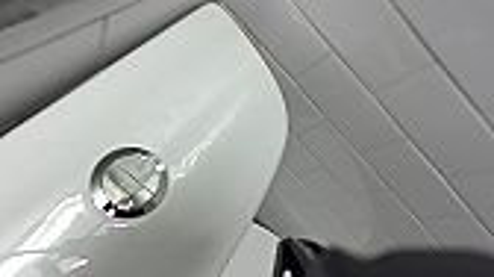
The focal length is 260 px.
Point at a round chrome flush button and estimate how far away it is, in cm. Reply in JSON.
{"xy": [130, 181], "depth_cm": 23.2}
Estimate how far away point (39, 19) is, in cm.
17.1
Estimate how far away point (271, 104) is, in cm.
34.0
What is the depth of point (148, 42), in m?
0.289
